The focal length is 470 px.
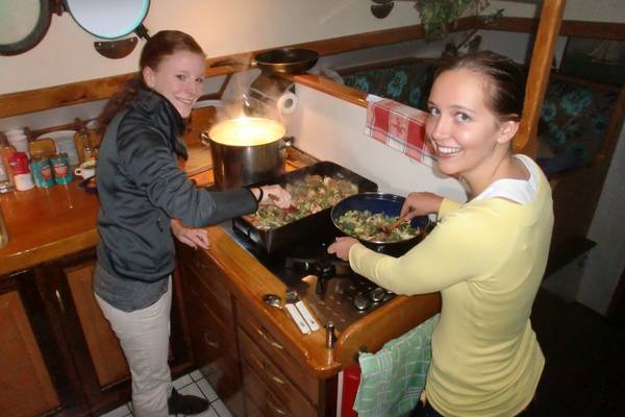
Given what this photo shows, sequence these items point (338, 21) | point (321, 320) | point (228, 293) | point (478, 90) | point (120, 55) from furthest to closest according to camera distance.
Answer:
point (338, 21), point (120, 55), point (228, 293), point (321, 320), point (478, 90)

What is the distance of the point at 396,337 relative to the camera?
1.50m

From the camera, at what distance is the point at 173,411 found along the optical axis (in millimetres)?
2338

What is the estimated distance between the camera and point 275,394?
172 cm

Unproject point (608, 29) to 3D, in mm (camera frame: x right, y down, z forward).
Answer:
(1790, -1079, 2859)

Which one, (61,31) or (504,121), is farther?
(61,31)

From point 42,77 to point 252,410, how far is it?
169 cm

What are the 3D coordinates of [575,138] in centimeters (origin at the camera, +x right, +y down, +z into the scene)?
(165, -44, 297)

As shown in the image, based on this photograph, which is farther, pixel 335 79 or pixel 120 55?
pixel 335 79

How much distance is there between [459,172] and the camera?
1.14m

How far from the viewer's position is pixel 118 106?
1552mm

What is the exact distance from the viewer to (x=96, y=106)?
2.38 m

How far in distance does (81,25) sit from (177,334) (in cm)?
149

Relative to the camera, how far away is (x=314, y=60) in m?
2.40

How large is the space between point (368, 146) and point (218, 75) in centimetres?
96

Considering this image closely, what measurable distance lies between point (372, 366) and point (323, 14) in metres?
2.08

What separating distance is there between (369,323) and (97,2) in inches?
69.8

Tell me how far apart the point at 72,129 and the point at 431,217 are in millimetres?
1780

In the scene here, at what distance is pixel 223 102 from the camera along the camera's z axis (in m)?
2.71

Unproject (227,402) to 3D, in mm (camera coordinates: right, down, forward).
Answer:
(-407, 932, 2271)

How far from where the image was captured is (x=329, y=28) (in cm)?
279

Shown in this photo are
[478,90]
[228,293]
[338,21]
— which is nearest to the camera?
[478,90]

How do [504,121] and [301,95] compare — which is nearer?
[504,121]
